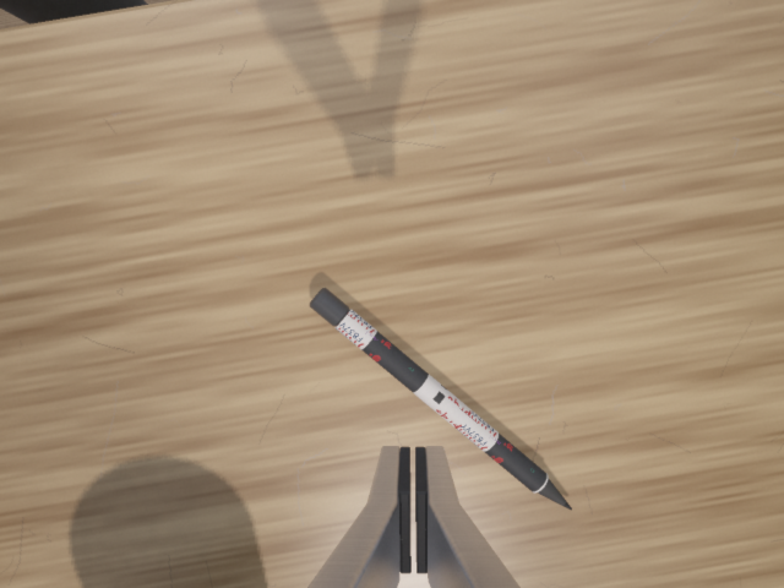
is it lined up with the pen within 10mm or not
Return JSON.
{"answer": false}
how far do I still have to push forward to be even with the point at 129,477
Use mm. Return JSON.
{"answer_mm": 93}
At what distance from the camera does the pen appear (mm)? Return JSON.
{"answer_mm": 237}
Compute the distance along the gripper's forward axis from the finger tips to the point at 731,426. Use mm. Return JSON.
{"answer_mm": 111}
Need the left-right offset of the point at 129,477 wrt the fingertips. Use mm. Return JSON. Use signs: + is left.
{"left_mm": 121}
